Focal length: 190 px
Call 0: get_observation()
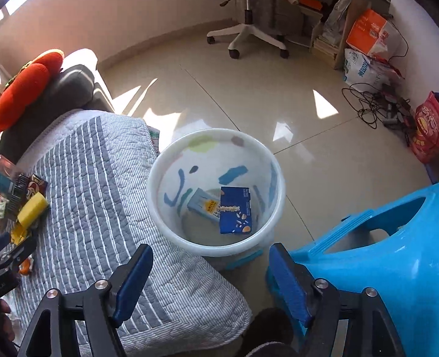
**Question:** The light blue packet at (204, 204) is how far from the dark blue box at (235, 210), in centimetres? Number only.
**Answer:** 6.1

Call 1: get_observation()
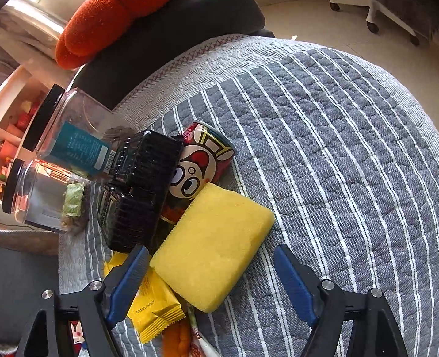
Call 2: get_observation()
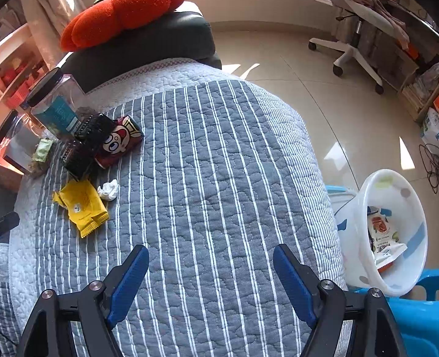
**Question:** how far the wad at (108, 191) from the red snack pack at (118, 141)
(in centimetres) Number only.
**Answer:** 7.7

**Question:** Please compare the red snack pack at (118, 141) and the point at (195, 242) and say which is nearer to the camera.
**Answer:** point at (195, 242)

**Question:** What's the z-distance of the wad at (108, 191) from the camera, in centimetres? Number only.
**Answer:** 24.9

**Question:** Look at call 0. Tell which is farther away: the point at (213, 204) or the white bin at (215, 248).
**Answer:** point at (213, 204)

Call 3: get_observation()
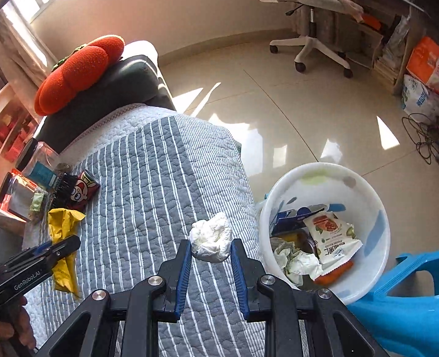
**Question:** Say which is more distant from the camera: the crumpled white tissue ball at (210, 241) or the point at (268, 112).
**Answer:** point at (268, 112)

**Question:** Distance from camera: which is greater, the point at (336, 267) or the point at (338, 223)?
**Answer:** point at (338, 223)

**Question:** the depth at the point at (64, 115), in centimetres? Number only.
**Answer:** 42.8

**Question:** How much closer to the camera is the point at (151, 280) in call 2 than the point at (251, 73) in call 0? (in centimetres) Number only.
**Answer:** 68.0

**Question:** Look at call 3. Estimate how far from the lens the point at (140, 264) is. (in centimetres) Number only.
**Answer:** 25.2

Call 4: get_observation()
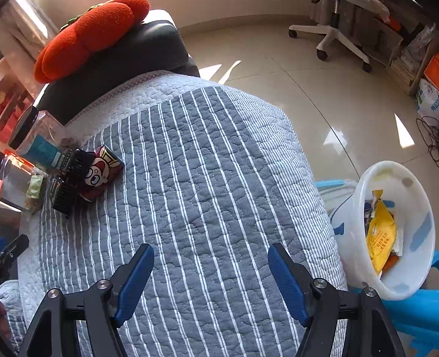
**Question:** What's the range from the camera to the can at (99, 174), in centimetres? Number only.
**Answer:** 24.8

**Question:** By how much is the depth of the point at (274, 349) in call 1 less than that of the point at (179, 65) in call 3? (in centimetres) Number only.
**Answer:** 110.0

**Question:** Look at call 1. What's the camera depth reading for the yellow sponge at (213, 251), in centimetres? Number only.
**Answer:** 11.8

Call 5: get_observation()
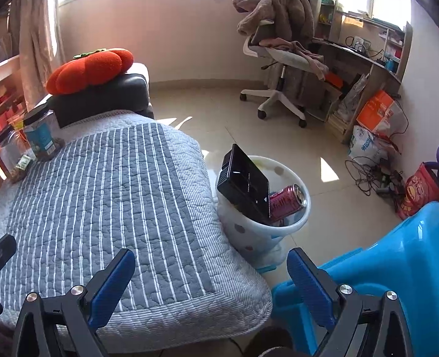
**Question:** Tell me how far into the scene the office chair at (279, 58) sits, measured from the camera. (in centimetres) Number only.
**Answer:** 93.6

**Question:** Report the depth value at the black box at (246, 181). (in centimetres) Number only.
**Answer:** 31.3

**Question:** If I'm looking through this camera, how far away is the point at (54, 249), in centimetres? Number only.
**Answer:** 23.3

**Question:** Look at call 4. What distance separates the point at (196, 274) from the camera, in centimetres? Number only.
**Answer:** 20.4

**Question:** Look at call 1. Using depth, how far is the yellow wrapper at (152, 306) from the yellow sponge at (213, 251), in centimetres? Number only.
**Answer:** 7.4

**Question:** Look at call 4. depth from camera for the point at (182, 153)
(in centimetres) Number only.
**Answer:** 27.9

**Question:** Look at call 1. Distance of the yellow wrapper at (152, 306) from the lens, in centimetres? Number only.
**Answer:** 12.0

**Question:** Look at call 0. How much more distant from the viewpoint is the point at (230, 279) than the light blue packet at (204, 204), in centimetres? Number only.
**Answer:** 9.7

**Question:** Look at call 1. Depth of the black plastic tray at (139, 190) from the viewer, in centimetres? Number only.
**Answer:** 13.6

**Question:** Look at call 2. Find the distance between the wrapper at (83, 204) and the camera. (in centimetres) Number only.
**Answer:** 24.2

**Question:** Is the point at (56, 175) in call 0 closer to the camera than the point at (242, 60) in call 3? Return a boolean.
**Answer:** True

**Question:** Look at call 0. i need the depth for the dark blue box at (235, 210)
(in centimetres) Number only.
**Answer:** 35.2

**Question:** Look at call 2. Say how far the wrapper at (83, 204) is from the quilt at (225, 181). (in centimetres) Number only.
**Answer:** 22.6

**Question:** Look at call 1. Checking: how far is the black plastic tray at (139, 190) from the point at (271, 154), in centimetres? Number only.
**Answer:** 12.0

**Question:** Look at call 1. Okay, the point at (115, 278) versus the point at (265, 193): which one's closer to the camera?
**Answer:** point at (115, 278)

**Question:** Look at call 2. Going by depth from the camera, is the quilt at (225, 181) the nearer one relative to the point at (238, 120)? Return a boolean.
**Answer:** True

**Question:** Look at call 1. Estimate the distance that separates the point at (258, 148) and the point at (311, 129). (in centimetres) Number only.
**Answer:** 5.7

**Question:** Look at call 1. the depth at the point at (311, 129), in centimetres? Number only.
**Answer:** 16.2

